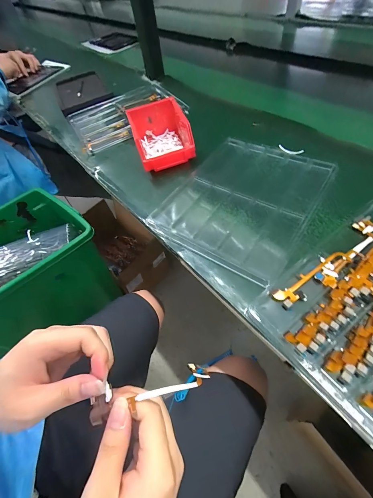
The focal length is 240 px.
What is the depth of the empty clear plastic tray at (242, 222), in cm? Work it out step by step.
Opposite edges: (170, 194), (297, 255)
True size ~ 23.6 cm
Apparent size = sqrt((297 - 170)**2 + (255 - 194)**2) = 141 px
Distance = focal length * true size / apparent size = 240 * 23.6 / 141 = 40.2 cm
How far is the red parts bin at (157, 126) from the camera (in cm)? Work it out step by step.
Opposite edges: (152, 102), (173, 167)
True size ~ 14.0 cm
Apparent size = sqrt((173 - 152)**2 + (167 - 102)**2) = 68 px
Distance = focal length * true size / apparent size = 240 * 14.0 / 68 = 49.4 cm
